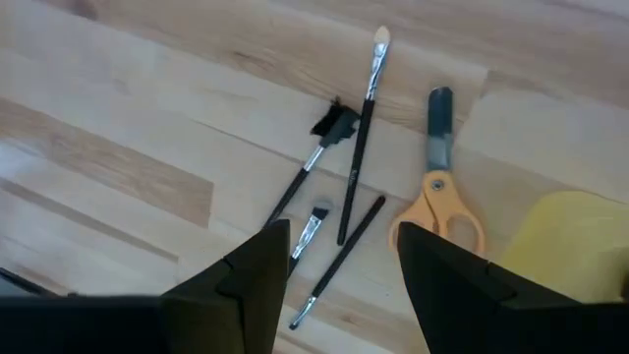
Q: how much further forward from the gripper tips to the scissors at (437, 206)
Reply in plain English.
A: Measured along the approach axis, the fingertips are short of the scissors at (437, 206) by 8cm.
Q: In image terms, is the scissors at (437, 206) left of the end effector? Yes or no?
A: no
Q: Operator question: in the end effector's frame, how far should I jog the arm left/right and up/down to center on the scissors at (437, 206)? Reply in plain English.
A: The alignment correction needed for the scissors at (437, 206) in the gripper frame is 6cm to the right and 3cm down.
